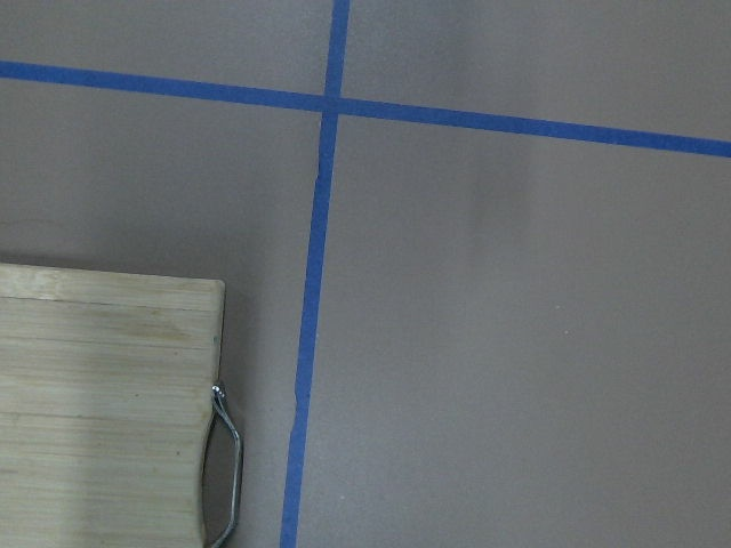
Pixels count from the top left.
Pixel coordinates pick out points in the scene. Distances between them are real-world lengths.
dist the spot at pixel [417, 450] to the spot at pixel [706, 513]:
203 mm.
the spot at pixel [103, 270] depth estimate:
328 mm.
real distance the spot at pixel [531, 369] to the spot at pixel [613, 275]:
83 mm.
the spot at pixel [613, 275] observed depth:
349 mm.
